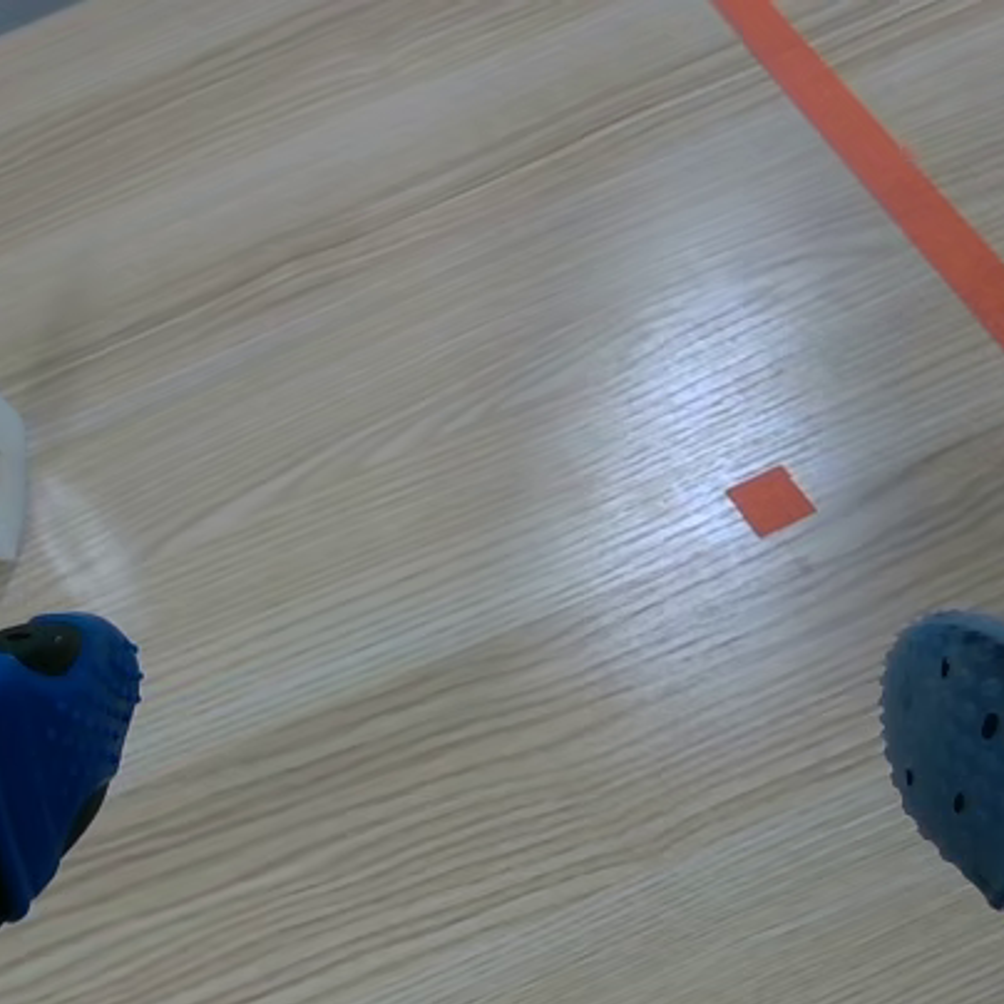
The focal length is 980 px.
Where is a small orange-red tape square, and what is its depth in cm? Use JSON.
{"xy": [769, 498], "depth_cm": 30.8}
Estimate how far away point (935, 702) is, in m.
0.098
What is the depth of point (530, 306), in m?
0.352
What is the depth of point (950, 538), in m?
0.292
